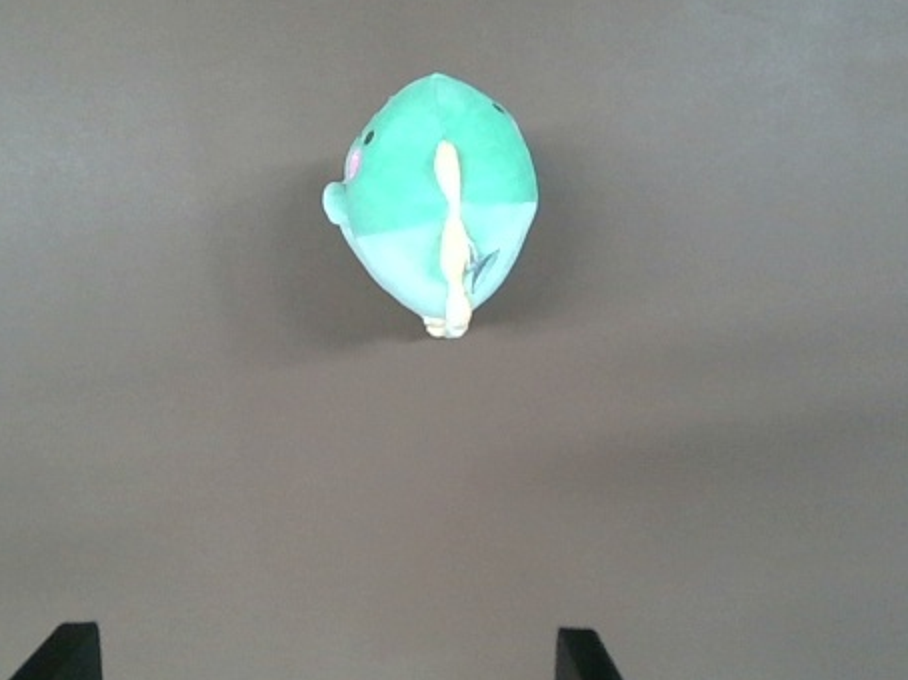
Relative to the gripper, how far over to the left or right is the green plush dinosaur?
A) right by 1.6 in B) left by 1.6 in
A)
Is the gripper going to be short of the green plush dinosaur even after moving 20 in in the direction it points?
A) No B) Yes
A)
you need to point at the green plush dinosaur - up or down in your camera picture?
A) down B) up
B)
